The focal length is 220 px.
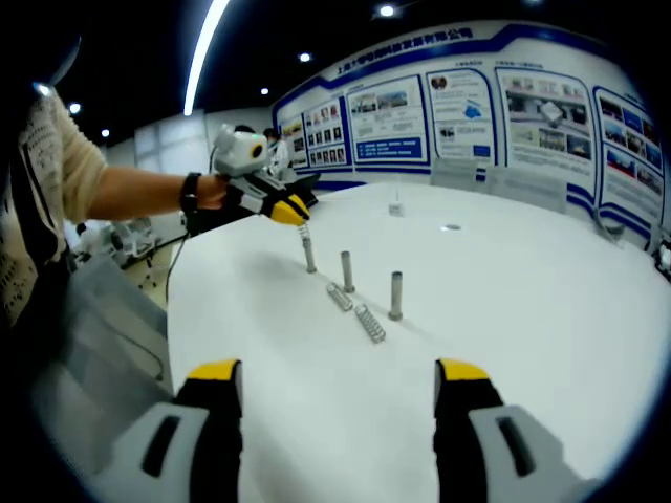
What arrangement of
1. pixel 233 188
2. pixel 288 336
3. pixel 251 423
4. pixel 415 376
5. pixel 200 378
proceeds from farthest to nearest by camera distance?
pixel 233 188
pixel 288 336
pixel 415 376
pixel 251 423
pixel 200 378

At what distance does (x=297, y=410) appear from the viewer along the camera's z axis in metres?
0.15

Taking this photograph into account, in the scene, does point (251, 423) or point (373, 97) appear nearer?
point (251, 423)

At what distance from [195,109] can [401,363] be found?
5163mm

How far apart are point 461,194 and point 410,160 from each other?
1.64m

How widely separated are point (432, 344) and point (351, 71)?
3.24m

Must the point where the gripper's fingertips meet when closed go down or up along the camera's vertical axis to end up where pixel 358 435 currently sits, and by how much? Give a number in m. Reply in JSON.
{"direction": "down", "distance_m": 0.069}

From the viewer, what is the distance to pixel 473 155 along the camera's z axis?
1638 mm

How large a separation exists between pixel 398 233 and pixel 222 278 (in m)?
0.38

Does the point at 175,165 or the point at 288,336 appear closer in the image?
the point at 288,336

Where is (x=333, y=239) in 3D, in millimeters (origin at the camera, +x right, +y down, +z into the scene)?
(-12, -44, 485)

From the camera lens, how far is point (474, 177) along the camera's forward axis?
61.98 inches

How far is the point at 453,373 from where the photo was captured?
110 mm

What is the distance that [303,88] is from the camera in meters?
2.95

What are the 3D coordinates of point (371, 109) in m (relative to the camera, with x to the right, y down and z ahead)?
(0.403, -1.862, 2.259)

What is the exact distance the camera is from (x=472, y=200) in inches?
28.78

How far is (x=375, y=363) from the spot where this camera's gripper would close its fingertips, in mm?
78

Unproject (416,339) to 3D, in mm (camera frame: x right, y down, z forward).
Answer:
(80, 82, 207)

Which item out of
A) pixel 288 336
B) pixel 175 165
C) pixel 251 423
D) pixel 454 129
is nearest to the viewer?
pixel 251 423

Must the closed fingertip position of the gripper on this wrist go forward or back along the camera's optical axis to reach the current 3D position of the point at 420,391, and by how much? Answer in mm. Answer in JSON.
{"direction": "forward", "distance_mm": 27}

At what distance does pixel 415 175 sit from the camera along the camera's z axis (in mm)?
2265

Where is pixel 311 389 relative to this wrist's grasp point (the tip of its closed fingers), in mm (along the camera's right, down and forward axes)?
(-28, 52, 43)

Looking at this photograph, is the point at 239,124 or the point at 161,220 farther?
the point at 239,124

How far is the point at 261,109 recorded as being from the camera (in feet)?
12.67

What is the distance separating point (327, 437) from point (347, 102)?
3277 millimetres

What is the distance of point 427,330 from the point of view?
215 mm

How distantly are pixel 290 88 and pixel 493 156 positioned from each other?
3689mm
